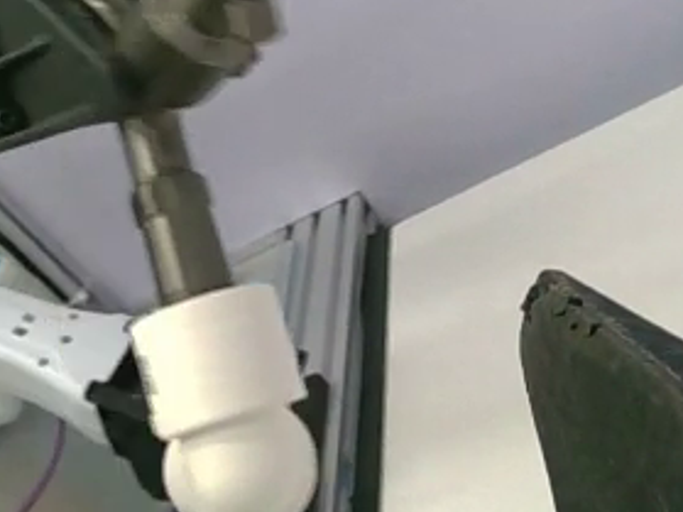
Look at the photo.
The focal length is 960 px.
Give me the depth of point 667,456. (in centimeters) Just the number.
10.1
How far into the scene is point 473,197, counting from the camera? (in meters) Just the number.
0.738
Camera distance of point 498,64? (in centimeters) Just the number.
75.7
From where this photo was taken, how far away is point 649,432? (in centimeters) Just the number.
10.5
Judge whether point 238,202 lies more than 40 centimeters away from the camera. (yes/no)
yes
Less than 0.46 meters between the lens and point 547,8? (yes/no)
no
